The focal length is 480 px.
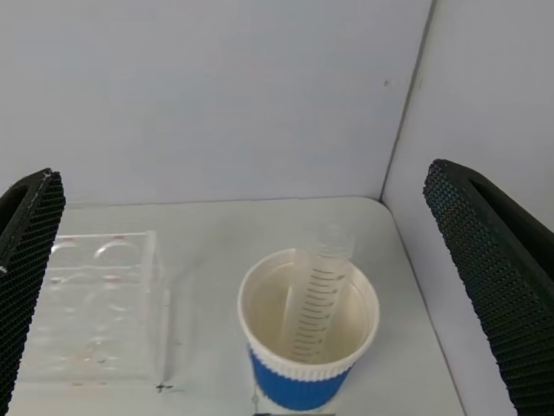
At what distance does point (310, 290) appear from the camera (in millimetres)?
302

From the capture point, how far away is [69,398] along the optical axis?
1.047 feet

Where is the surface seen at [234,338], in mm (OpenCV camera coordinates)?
(-33, 97, 361)

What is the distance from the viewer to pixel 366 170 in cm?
44.7

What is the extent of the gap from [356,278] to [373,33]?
17.4cm

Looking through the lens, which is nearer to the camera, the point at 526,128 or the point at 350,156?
the point at 526,128

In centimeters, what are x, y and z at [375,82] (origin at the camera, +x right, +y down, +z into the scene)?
(7.3, -9.6, 38.0)

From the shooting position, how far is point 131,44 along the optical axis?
0.332 meters

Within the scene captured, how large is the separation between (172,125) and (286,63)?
0.339ft

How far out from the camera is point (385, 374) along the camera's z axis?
1.154 feet

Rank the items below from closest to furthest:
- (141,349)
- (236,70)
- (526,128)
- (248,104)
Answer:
(526,128) < (141,349) < (236,70) < (248,104)

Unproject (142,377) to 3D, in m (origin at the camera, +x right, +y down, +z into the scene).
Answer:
(-0.096, 0.120, 0.334)

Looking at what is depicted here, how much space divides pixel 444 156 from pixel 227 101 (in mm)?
163

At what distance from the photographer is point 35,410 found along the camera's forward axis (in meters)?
0.311

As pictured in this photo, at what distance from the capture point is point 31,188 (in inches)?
4.19

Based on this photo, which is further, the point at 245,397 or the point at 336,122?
the point at 336,122

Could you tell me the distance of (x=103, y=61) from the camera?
33.8cm

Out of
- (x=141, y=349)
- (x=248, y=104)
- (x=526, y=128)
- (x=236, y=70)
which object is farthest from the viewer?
(x=248, y=104)

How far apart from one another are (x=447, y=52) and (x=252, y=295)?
0.203 meters

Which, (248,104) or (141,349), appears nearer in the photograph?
(141,349)

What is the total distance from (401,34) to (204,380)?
281mm

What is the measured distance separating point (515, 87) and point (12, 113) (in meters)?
0.346

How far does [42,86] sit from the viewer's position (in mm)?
346
